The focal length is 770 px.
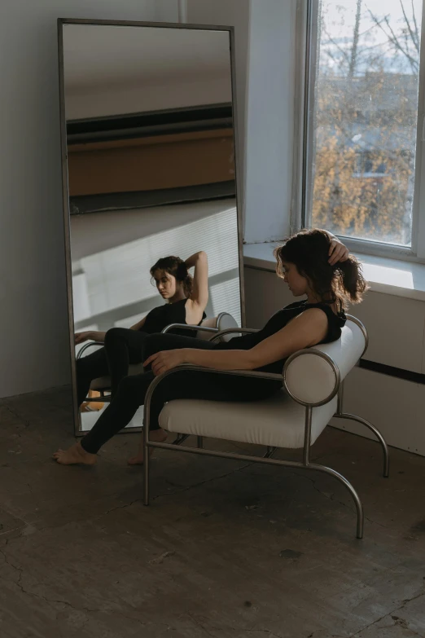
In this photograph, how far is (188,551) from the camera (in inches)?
101

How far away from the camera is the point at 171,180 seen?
144 inches

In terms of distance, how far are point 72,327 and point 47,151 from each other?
0.98 metres

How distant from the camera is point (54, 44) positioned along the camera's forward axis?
385 centimetres

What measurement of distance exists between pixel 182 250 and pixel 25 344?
1.03m

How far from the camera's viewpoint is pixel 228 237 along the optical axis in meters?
3.81

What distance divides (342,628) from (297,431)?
673mm

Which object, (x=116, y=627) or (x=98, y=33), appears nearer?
(x=116, y=627)

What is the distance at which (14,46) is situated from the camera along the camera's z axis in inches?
147

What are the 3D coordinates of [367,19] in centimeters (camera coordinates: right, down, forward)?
(77, -147, 380)

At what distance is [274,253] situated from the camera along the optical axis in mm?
2932

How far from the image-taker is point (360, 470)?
10.5ft

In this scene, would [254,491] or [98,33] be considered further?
[98,33]

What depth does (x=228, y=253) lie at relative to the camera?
3812mm

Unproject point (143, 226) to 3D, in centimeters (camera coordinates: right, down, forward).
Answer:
(-32, -43, 362)

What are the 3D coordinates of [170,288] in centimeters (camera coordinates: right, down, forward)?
(-20, -14, 367)

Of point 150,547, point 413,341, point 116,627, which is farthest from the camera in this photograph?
point 413,341

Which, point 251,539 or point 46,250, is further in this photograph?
point 46,250

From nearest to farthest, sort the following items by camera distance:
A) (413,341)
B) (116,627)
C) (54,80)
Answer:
(116,627)
(413,341)
(54,80)

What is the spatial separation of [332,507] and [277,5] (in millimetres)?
2597

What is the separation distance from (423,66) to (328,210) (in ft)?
2.97

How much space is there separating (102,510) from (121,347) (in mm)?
935

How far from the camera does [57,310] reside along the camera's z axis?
412cm
